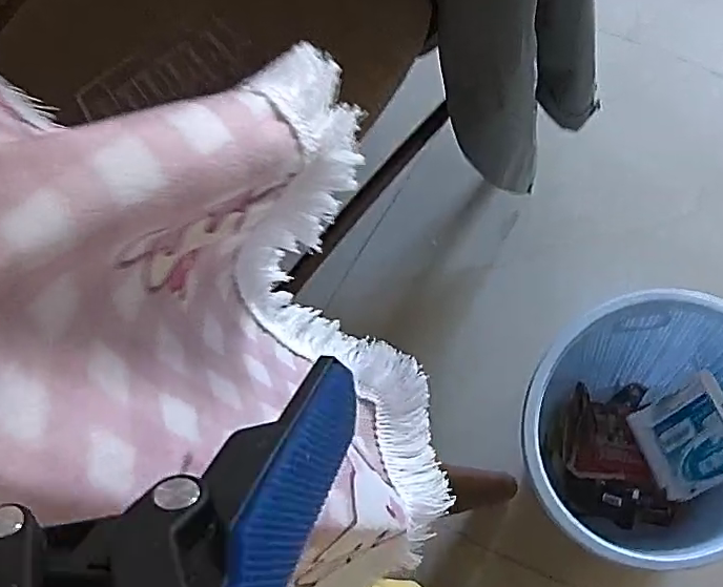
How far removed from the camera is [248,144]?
151 millimetres

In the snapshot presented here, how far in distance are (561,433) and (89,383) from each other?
608 mm

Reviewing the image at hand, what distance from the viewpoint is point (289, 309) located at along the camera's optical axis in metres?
0.279

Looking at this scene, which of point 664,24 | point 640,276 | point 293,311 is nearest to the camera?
point 293,311

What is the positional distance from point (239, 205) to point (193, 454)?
6.4 cm

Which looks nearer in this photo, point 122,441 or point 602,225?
point 122,441

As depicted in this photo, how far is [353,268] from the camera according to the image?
0.879m

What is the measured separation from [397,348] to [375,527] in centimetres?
59.0

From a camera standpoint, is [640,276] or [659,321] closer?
[659,321]

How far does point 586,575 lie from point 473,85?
55.8 cm

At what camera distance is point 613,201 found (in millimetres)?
835

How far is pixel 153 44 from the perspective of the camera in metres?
0.532

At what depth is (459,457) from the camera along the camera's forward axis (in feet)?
2.495

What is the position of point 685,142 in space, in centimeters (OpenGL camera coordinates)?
(46.9, 21.8, -84.3)

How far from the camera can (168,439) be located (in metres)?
0.150

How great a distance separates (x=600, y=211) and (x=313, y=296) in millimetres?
407

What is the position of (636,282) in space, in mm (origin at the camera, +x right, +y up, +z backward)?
(353, 9, -787)

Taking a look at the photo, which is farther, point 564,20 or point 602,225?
point 602,225

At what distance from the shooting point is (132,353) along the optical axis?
0.151 m

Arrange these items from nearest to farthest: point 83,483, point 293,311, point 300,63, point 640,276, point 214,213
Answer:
point 83,483, point 214,213, point 300,63, point 293,311, point 640,276

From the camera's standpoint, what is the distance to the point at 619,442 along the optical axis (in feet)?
2.183

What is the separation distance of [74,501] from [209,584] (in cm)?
5.2

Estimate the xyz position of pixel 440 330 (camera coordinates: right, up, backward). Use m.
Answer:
(0.100, -0.046, -0.822)
